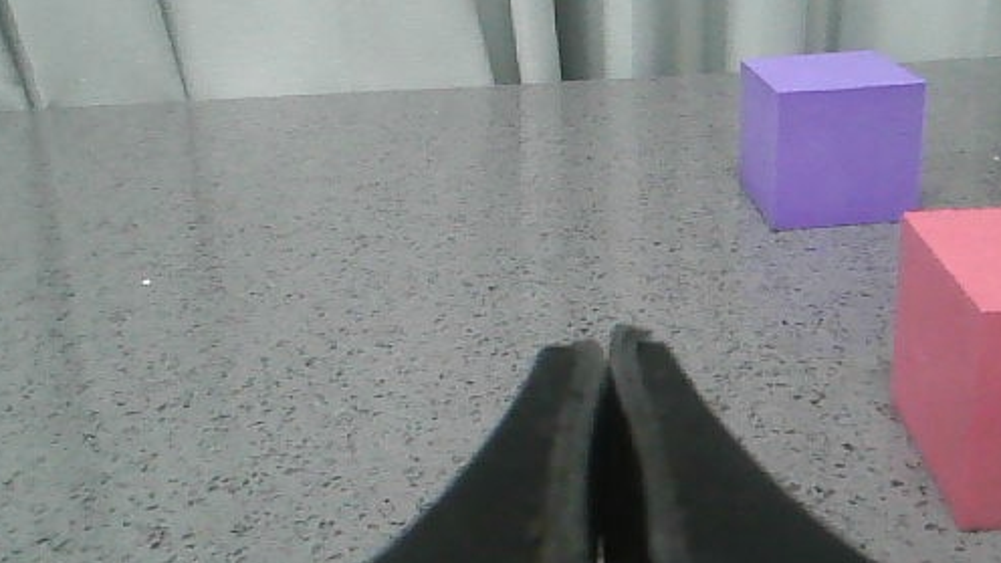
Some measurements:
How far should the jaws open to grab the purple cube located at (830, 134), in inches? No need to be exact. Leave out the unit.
3

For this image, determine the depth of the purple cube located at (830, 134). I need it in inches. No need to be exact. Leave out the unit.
16

